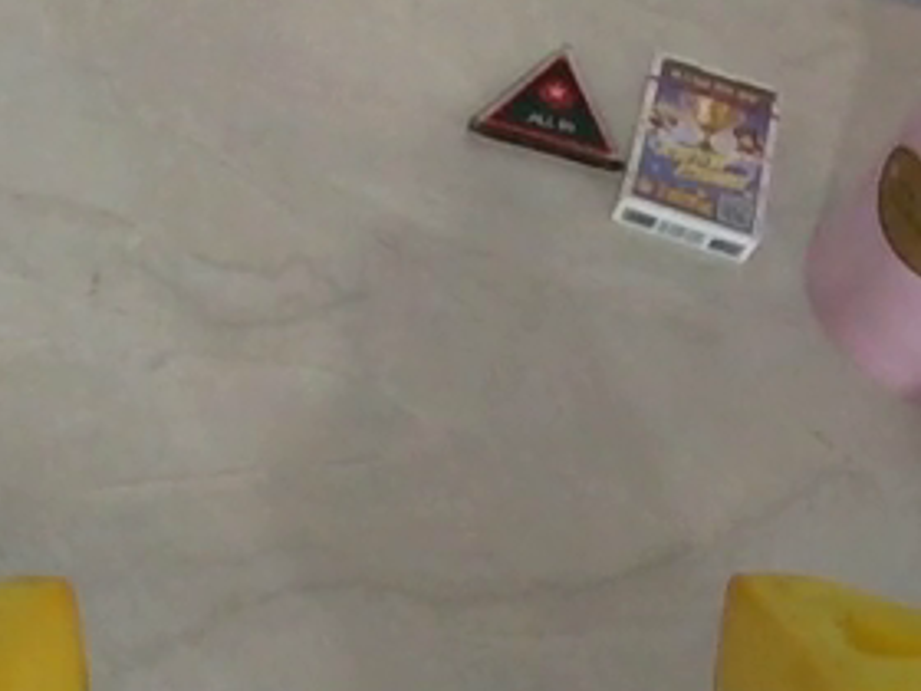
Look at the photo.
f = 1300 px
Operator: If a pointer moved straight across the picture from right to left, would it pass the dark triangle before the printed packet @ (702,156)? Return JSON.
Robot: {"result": "no"}
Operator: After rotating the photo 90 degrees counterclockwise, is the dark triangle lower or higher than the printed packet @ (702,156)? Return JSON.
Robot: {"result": "lower"}
